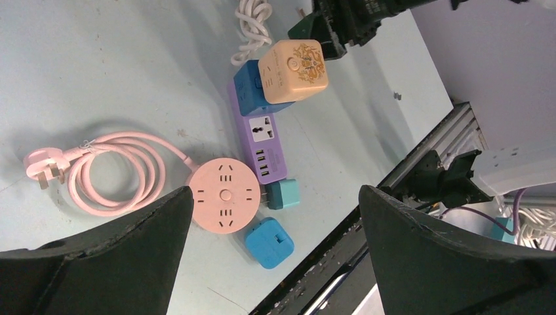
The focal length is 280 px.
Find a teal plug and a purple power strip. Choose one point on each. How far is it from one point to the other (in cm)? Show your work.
Teal plug: pixel (282, 189), depth ≈ 41.7 cm
Purple power strip: pixel (258, 130), depth ≈ 40.5 cm
Difference across the image ≈ 9.3 cm
Depth difference = 41.7 - 40.5 = 1.2 cm
Total distance = √(difference across the image² + depth difference²) = √(9.3² + 1.2²) = 9.4 cm
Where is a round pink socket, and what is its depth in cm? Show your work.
Location: (223, 183)
Opposite edges: (219, 158), (230, 232)
Span in the image = √((230 - 219)² + (232 - 158)²) = 75 px
Real span ≈ 9.9 cm
Depth = focal length × real span / span in the image = 280 × 9.9 / 75 = 37.0 cm
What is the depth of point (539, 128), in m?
0.652
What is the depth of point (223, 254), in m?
0.395
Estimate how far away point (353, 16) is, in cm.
35.0
